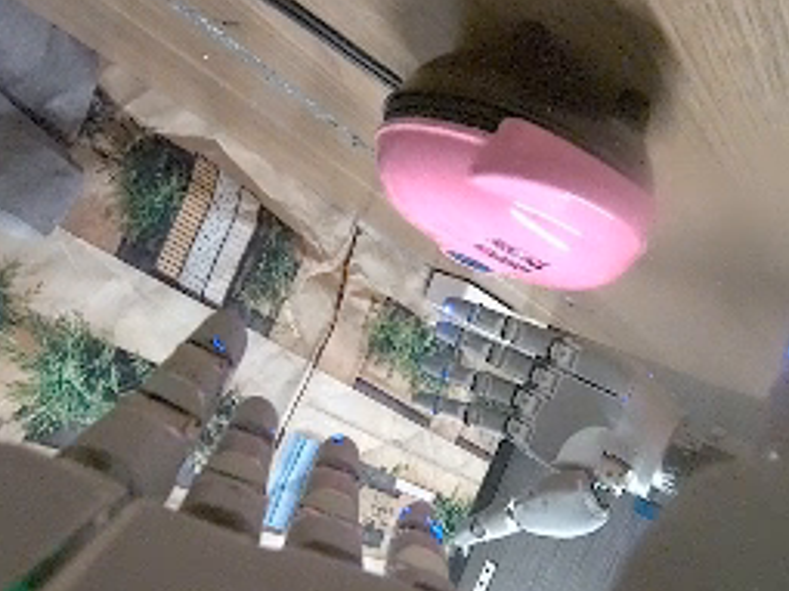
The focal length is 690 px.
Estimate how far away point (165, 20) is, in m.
0.45
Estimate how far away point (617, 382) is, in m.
0.47
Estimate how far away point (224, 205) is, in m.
0.74
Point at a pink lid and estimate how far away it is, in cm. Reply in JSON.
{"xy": [536, 215], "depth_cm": 24.0}
